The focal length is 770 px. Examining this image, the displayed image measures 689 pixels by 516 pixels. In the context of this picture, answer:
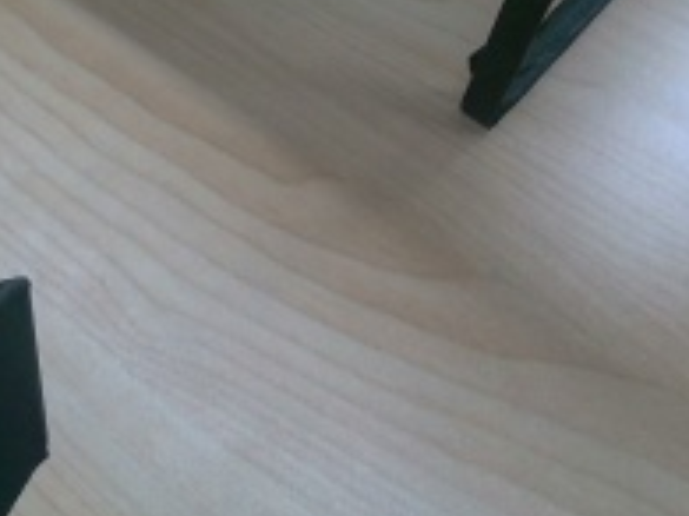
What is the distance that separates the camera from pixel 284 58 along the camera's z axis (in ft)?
0.876

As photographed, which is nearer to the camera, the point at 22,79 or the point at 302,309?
the point at 302,309

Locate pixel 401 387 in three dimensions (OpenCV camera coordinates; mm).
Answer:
(15, 35, 211)

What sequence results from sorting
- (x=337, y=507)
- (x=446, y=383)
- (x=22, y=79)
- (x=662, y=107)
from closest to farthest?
(x=337, y=507) → (x=446, y=383) → (x=22, y=79) → (x=662, y=107)

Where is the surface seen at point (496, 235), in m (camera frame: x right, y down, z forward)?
(0.048, -0.007, 0.244)

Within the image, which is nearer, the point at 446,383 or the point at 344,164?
the point at 446,383

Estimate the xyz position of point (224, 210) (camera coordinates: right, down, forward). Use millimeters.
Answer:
(-36, -14, 232)

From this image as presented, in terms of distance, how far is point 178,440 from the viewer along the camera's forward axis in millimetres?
194

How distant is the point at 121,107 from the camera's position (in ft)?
0.804

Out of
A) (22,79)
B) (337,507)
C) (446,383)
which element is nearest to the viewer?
(337,507)

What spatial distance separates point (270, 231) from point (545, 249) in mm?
87

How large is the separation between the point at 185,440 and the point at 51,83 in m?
0.128

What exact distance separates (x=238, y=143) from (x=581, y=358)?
0.407 ft

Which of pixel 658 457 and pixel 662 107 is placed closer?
pixel 658 457

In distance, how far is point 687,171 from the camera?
0.271 meters

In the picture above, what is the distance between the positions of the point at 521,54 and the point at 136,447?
158 mm

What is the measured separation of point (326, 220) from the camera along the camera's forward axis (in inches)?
9.28

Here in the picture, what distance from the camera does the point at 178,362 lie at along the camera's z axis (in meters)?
0.204

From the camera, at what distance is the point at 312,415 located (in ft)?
0.667

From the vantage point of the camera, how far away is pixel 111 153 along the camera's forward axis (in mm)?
236

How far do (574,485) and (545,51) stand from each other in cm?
15.9

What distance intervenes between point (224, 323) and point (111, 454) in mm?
46

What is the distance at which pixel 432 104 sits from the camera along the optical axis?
267 mm
